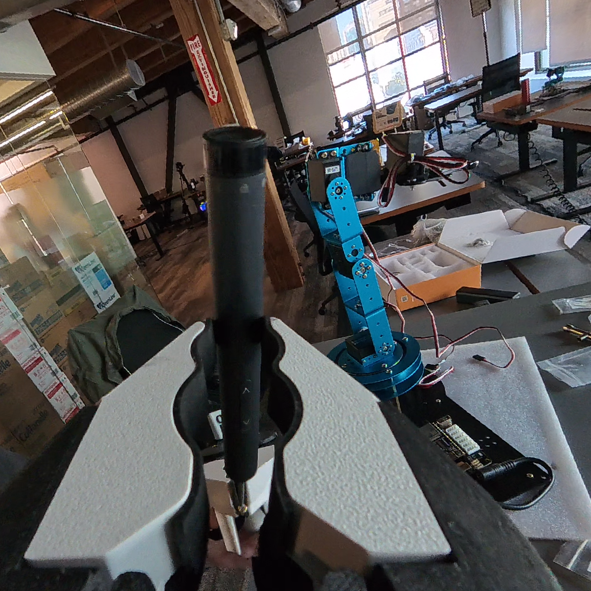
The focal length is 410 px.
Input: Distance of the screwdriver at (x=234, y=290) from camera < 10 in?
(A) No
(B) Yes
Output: B
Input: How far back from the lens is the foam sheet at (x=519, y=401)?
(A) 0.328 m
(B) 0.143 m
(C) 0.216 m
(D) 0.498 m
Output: D
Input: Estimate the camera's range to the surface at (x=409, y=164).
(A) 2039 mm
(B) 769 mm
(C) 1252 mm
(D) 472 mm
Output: D
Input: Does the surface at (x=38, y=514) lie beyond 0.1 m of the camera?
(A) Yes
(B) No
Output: B
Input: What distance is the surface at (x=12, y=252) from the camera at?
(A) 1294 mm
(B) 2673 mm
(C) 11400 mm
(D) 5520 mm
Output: B
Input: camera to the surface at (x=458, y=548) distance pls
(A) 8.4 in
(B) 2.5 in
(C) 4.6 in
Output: B
